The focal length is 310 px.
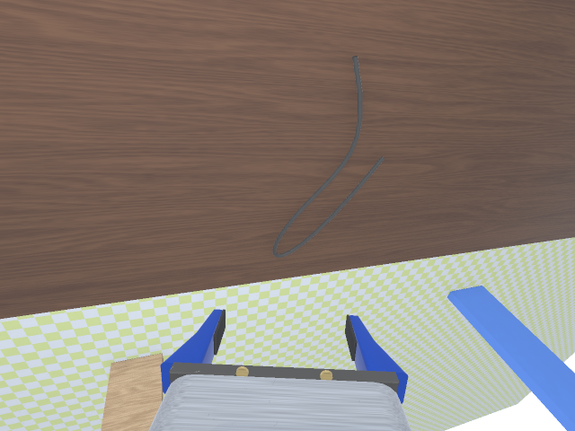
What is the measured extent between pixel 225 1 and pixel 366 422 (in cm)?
29.8

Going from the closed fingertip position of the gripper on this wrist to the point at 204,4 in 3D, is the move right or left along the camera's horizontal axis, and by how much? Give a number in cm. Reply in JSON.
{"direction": "left", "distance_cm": 6.6}

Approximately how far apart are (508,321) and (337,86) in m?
2.216

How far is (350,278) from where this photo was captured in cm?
166.5

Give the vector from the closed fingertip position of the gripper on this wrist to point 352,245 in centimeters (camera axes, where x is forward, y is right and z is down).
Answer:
(29.9, 10.1, -1.4)

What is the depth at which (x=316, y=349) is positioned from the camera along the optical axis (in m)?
1.990

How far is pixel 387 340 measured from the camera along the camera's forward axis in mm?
2220

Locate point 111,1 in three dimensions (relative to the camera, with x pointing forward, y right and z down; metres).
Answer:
(0.233, -0.132, -0.161)

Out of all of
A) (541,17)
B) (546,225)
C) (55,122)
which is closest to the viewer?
(55,122)

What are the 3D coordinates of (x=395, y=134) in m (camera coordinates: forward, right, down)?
(0.380, 0.133, -0.100)

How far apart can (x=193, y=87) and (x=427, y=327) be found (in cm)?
248.1

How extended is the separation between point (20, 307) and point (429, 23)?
54.9cm

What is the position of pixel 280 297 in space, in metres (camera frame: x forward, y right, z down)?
(1.578, -0.034, 0.419)

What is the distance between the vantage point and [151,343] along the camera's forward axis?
148.4 centimetres

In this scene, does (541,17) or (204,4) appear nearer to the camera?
(204,4)

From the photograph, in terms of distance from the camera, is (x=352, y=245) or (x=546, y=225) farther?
(x=546, y=225)

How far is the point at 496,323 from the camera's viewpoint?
188.9cm

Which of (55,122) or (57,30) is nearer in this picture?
(57,30)

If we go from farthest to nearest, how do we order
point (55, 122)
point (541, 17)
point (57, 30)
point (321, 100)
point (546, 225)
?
point (546, 225)
point (541, 17)
point (321, 100)
point (55, 122)
point (57, 30)

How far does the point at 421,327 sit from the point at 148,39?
2.479 m

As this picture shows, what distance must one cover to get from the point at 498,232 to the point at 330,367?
75.87 inches

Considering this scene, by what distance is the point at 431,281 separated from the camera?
193.2 cm

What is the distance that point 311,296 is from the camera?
5.416ft

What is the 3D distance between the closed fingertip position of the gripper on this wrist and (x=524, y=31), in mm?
420

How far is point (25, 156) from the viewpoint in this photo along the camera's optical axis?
27.5cm

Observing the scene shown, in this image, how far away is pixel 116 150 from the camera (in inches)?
11.60
